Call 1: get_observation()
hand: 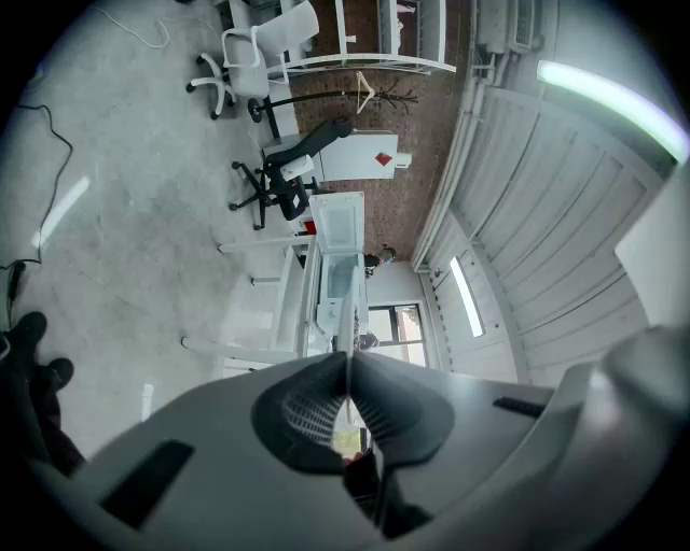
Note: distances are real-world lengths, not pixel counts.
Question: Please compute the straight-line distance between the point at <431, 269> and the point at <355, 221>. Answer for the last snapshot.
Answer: 10.7 ft

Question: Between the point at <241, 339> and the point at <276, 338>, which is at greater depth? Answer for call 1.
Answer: the point at <241, 339>

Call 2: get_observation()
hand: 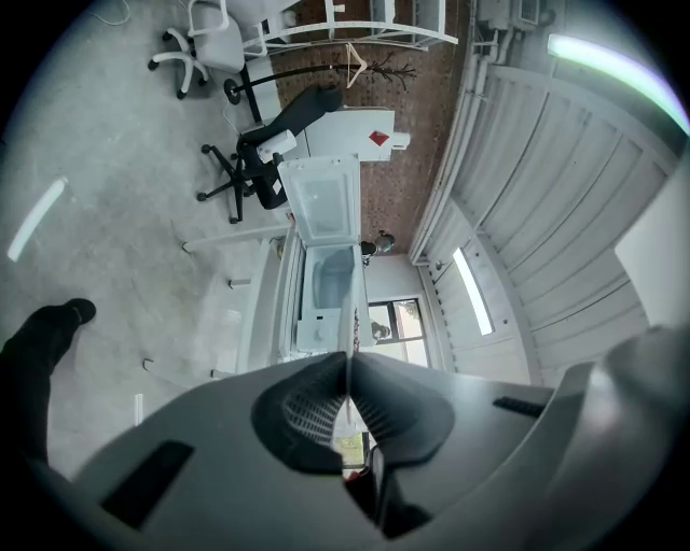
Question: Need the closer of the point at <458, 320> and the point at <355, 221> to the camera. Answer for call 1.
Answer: the point at <355, 221>

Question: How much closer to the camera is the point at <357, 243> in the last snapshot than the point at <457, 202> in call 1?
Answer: 5.2 ft

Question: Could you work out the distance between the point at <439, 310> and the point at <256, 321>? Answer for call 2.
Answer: 10.4 ft

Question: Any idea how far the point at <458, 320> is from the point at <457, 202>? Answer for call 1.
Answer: 6.5 ft

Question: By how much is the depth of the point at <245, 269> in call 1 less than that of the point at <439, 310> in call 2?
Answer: 5.3 ft

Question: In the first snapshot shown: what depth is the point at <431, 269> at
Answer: 11.1 ft

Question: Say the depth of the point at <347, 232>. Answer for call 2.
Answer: 1.9 ft

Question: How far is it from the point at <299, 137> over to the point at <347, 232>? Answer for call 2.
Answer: 4.1 ft

